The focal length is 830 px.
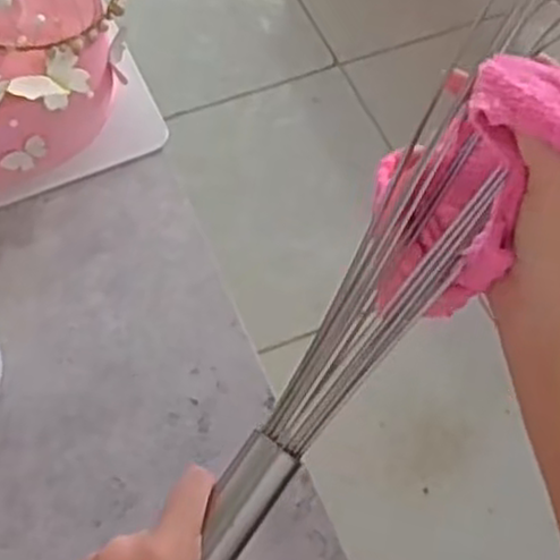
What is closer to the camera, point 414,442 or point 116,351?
point 116,351

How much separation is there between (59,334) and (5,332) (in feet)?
0.118

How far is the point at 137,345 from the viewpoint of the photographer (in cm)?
55.1

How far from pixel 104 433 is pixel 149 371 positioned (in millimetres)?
48

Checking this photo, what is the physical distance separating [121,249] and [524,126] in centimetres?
33.6

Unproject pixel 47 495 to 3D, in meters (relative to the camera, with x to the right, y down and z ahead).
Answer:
(-0.142, 0.131, 0.506)

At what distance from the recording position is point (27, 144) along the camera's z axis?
1.895 ft

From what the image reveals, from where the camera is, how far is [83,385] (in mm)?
537

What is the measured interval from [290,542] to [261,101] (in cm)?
86.8

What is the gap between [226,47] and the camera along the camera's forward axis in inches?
51.43

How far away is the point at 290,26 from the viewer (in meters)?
1.332

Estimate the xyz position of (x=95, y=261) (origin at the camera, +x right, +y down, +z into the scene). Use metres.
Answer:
(-0.131, -0.013, 0.582)

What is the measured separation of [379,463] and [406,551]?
0.103m

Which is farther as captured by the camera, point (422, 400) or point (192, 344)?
point (422, 400)

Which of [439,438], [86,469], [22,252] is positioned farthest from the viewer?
[439,438]

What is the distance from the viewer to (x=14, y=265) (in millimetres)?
573

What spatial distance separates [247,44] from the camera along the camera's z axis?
1313 mm

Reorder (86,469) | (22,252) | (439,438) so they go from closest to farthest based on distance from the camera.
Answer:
(86,469) < (22,252) < (439,438)

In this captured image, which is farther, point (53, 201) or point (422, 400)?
point (422, 400)

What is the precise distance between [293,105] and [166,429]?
814mm

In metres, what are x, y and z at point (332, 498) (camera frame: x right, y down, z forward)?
(0.063, 0.262, 1.017)

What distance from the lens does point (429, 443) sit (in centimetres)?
101.7

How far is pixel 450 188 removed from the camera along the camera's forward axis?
39.6 centimetres
